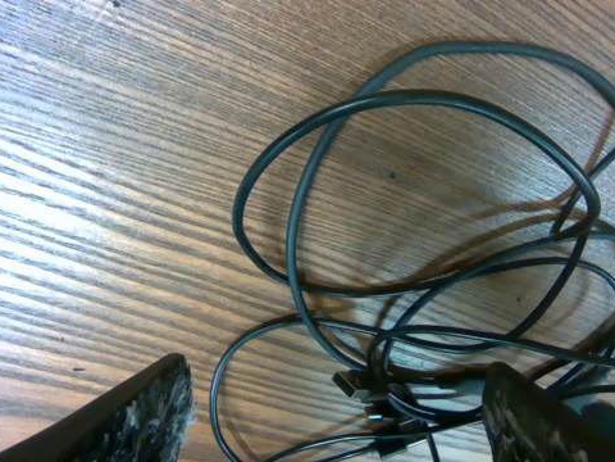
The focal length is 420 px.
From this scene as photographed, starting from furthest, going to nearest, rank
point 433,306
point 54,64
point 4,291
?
point 433,306 > point 4,291 > point 54,64

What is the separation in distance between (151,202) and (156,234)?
0.01m

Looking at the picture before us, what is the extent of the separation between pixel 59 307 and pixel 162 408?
10.8 centimetres

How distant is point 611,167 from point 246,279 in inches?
6.61

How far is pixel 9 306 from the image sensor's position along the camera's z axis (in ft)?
0.54

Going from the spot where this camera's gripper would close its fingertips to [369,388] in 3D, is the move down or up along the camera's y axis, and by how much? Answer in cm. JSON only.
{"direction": "down", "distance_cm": 4.4}

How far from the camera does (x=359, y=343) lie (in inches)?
7.84

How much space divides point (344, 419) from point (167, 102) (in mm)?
178

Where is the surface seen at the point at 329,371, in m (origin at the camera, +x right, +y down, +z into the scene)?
(0.011, 0.069, 0.205)

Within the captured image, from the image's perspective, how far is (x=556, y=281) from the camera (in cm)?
19.8

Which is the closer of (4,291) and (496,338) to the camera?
(4,291)

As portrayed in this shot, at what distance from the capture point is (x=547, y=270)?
196mm

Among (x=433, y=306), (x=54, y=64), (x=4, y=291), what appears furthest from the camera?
(x=433, y=306)

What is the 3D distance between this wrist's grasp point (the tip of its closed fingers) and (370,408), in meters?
0.14

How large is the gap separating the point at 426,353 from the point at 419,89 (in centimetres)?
13.1

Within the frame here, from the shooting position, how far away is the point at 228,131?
5.77 inches

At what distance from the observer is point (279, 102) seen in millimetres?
144

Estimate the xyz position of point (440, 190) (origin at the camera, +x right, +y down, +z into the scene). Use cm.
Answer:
(5.5, -1.7, 16.8)

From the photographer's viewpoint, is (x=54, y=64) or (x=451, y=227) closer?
(x=54, y=64)

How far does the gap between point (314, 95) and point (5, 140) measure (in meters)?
0.10

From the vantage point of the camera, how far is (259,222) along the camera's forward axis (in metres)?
0.16

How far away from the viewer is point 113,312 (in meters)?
0.17

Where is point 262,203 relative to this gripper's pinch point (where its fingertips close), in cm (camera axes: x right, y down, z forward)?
(-2.4, -4.4, 6.5)

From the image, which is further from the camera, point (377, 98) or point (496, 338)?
point (496, 338)

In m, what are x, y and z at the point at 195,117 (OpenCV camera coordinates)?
(-0.037, -0.038, 0.143)

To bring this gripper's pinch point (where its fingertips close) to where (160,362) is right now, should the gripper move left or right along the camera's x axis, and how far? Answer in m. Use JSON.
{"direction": "left", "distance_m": 0.037}

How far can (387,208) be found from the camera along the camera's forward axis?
168 millimetres
